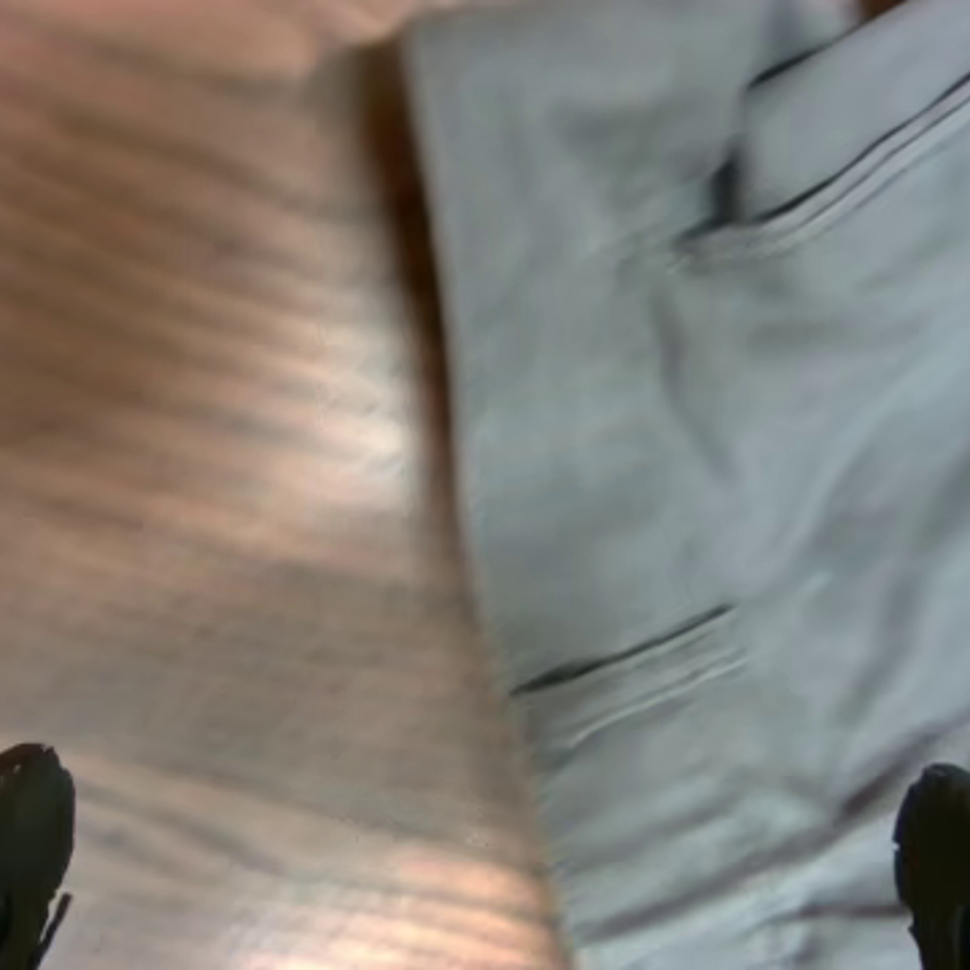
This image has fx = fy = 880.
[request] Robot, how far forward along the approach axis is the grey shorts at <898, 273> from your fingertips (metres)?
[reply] 0.098 metres.
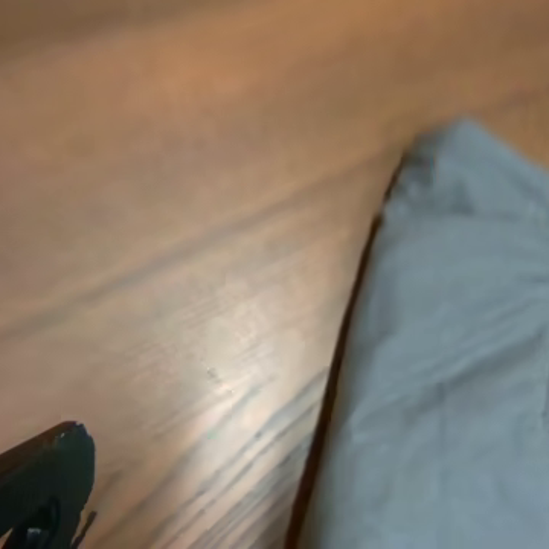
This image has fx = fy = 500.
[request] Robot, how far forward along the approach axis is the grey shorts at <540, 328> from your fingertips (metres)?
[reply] 0.198 metres.
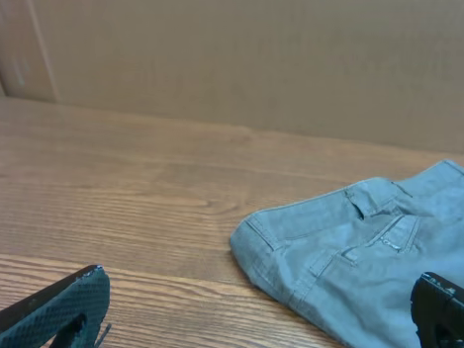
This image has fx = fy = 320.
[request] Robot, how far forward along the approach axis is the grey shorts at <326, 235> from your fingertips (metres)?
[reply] 0.209 metres.
